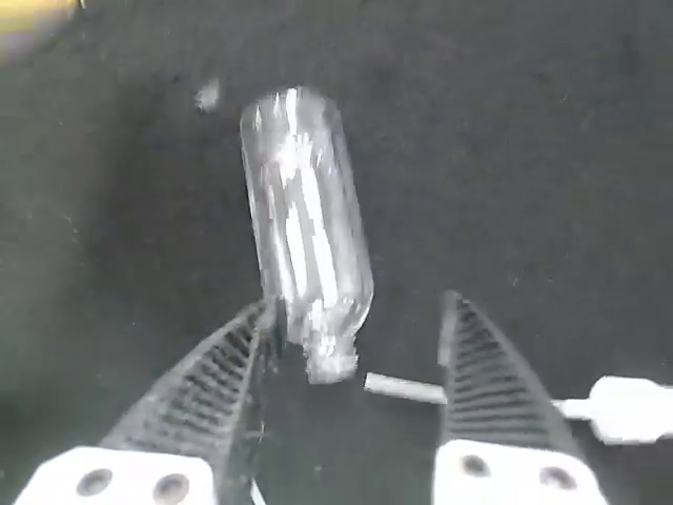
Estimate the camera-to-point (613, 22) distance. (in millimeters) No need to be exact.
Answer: The estimated depth of point (613, 22) from the camera is 223 mm.
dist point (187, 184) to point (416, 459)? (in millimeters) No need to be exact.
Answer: The direct distance between point (187, 184) and point (416, 459) works out to 150 mm.
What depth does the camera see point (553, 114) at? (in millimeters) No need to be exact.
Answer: The distance between the lens and point (553, 114) is 216 mm.
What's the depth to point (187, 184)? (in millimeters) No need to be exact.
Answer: Looking through the camera, point (187, 184) is about 212 mm away.
